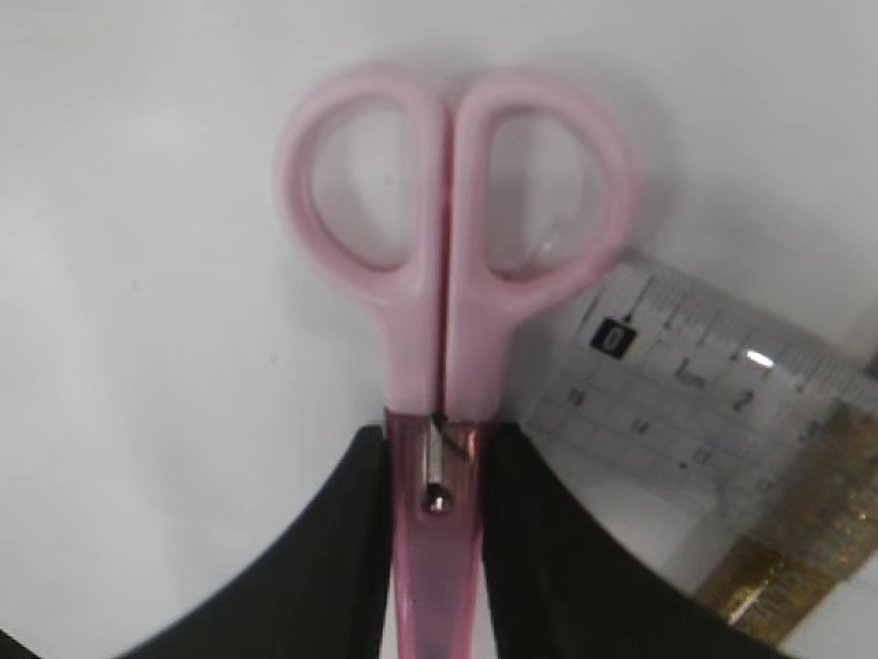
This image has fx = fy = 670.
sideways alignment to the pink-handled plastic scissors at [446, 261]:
Right by 0.2cm
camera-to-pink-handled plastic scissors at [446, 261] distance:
10.2cm
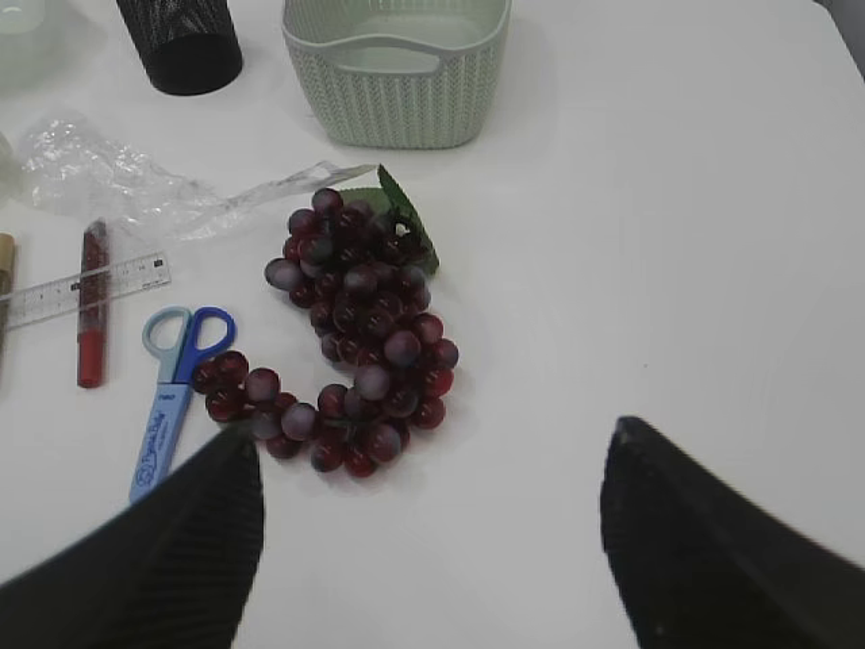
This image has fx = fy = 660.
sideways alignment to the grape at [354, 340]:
Left by 3.6cm
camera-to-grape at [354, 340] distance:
35.1cm
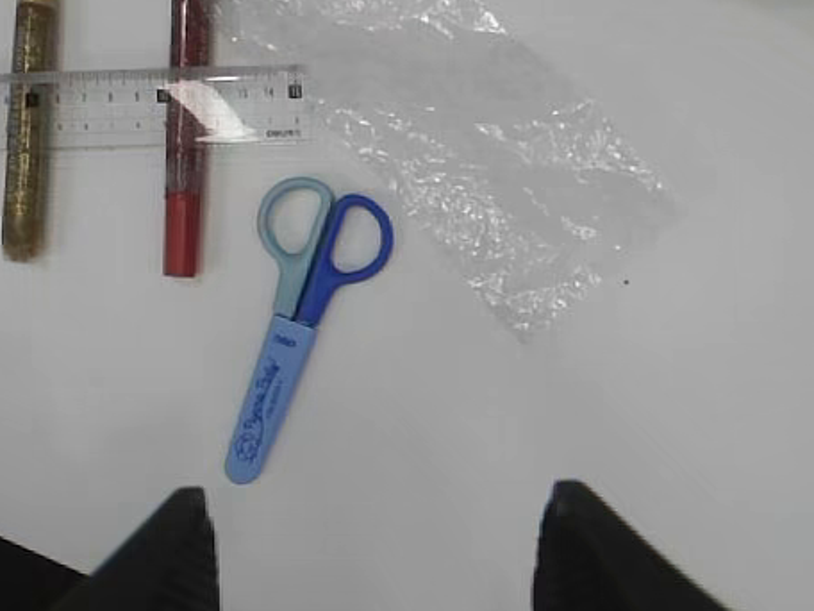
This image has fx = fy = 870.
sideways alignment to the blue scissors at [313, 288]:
Left by 1.8cm
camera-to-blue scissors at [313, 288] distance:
34.1cm
